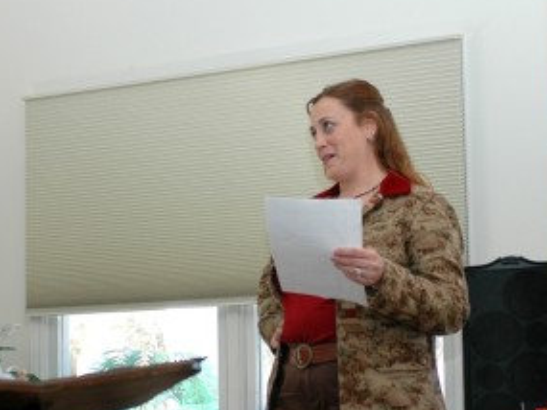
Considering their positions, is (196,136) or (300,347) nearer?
(300,347)

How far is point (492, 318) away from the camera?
14.3ft

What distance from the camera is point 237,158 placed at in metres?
5.56

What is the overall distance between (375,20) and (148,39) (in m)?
0.99

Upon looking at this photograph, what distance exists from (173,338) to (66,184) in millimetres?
770

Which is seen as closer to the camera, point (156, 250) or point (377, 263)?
point (377, 263)

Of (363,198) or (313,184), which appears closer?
(363,198)

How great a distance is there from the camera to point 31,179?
6.01m

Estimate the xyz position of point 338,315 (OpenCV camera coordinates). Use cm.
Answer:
(14, 24, 314)

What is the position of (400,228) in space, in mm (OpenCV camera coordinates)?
(278, 53, 3187)

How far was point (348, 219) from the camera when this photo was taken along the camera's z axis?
2.96m

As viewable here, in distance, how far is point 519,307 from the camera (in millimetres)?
4338

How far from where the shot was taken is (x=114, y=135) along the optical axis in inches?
231

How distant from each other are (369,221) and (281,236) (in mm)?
311

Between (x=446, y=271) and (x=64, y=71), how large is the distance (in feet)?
10.6

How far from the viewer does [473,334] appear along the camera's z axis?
14.4 feet

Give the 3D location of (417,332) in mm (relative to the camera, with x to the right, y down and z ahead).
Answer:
(313, 278, 3160)

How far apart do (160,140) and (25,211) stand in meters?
0.70

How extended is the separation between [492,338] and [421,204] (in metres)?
1.25

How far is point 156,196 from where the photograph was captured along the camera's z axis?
574 centimetres

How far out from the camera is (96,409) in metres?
2.51
